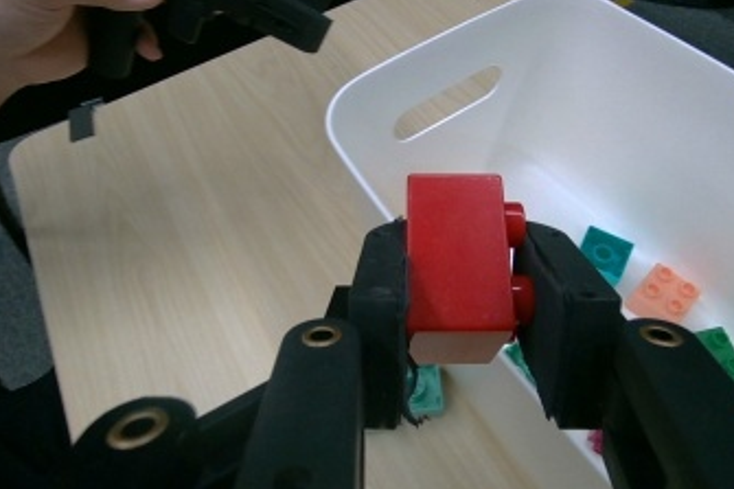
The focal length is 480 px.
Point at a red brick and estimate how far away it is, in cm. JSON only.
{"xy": [456, 266], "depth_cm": 9.1}
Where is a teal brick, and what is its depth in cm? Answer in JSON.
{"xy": [608, 253], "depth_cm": 32.4}
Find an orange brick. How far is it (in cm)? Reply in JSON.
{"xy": [662, 290], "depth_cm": 30.2}
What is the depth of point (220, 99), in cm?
46.0
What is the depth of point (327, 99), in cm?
45.2
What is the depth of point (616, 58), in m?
0.281
